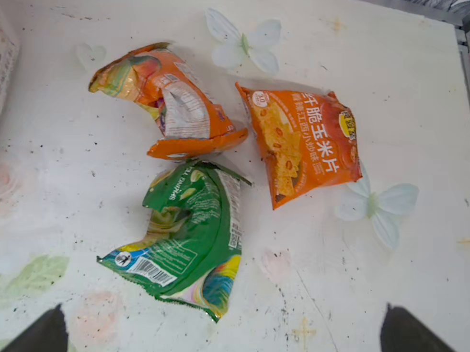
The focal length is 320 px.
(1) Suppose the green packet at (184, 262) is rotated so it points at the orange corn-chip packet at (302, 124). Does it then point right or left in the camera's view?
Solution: right
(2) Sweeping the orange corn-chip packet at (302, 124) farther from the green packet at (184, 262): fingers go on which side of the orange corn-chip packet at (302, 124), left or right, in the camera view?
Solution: left
